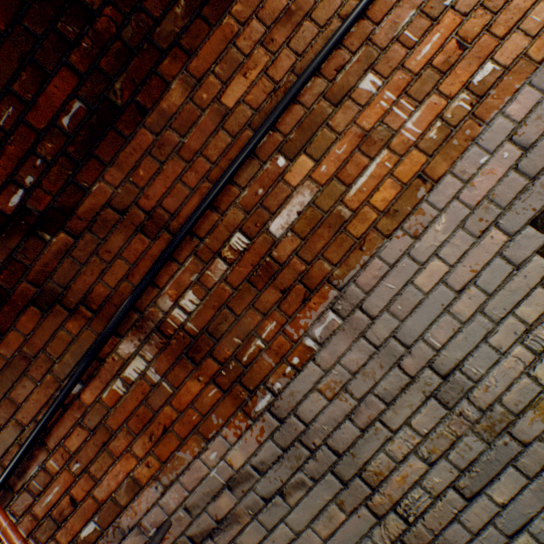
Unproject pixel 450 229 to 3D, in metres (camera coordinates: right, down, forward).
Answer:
(0.76, -0.18, 1.16)

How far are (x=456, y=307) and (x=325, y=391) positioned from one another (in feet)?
2.17

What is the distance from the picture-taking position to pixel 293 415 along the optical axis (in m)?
1.23

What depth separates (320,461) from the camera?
120cm

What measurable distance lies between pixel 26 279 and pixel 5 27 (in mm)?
1046

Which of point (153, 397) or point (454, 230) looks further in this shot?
point (153, 397)

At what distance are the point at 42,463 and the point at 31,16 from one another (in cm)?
205

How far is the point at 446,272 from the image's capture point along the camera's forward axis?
1.15m

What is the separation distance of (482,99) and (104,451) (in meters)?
2.39

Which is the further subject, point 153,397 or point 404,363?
point 153,397

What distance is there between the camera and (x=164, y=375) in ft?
4.35

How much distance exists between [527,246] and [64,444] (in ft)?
7.61

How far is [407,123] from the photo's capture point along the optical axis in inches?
47.3

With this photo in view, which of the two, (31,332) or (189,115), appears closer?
(189,115)

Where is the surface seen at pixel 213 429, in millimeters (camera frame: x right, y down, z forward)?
(-275, 746, 1286)

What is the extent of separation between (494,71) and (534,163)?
431mm

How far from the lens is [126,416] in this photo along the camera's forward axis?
4.42 feet

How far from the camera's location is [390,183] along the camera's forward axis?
120cm

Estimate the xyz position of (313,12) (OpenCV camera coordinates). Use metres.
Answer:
(0.19, -1.17, 1.23)

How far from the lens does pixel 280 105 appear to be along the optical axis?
1206 millimetres

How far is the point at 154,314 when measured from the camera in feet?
4.37
